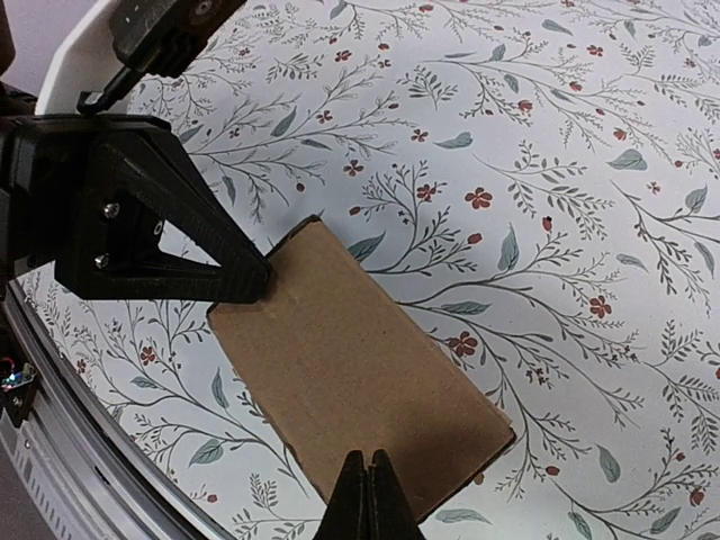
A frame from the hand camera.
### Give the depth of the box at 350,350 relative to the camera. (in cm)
12.6 cm

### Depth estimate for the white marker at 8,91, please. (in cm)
No white marker in this image

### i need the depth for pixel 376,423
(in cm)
11.4 cm

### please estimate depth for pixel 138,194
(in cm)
11.4 cm

